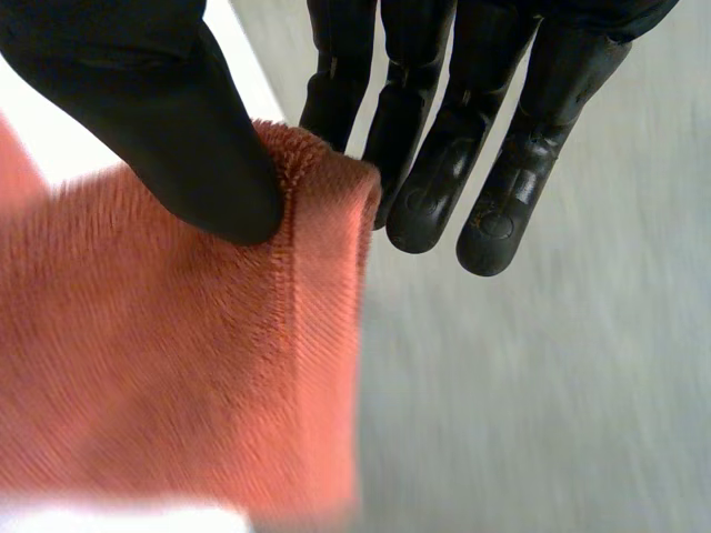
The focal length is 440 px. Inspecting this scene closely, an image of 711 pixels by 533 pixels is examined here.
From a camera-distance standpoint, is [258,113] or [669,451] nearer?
[258,113]

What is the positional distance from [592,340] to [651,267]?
127mm

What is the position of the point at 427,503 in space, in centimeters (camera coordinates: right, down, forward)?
(13.8, 43.9, 79.2)

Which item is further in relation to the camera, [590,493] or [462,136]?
[590,493]

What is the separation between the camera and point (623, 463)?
26.45 inches

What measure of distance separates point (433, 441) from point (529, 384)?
0.19 metres

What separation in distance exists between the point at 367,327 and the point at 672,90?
0.50 metres

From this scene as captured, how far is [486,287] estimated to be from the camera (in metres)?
0.64

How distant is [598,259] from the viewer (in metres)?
0.59

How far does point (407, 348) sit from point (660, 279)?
0.36 m

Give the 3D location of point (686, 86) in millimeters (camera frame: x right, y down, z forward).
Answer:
(388, -206, 504)

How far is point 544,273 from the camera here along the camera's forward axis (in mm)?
609

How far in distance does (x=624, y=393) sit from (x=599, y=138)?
372 millimetres

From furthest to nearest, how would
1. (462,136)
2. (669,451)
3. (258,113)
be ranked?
1. (669,451)
2. (258,113)
3. (462,136)

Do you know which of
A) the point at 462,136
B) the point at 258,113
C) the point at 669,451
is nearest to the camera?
the point at 462,136

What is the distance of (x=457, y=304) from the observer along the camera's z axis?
25.75 inches

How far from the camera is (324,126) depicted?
0.14 meters

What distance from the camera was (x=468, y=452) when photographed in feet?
2.41

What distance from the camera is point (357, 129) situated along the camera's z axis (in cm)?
60.7

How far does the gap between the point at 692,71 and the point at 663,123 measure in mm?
60

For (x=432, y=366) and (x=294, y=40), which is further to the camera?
(x=432, y=366)

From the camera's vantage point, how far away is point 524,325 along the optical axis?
0.64m

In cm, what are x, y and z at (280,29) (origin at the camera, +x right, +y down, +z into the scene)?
(-9.6, -31.5, 58.7)
